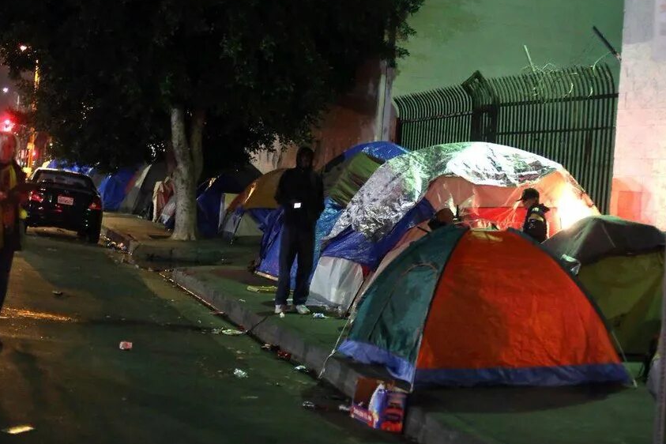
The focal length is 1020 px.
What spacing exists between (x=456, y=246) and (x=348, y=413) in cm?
171

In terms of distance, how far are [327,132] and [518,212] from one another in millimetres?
13331

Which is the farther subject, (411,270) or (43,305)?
(43,305)

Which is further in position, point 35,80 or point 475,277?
point 35,80

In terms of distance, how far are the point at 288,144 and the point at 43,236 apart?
6.84m

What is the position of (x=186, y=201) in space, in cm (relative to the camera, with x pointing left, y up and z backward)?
(324, 45, -2264)

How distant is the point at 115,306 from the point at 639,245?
6.30 meters

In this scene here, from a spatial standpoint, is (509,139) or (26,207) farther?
(26,207)

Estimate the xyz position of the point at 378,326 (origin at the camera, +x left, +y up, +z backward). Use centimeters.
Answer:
(-39, -90, -884)

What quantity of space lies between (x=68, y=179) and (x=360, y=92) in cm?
669

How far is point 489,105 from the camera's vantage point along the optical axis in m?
15.5

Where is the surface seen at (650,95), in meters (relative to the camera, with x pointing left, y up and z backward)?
(-3.56, 1.42, -11.33)

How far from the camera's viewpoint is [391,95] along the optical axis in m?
20.4

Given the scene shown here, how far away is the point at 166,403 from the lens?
7.55 metres

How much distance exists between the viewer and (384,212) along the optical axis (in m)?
11.6

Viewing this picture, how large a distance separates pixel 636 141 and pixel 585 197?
86 centimetres

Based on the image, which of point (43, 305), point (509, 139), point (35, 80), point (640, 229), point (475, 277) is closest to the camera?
point (475, 277)

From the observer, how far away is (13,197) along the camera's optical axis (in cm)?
909

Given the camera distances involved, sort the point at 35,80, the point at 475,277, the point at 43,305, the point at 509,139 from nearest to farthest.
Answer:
1. the point at 475,277
2. the point at 43,305
3. the point at 509,139
4. the point at 35,80

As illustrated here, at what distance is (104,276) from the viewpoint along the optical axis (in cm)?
1591

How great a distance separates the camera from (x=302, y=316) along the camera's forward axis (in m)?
12.0

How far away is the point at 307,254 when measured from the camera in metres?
12.0

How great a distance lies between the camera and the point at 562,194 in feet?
38.4
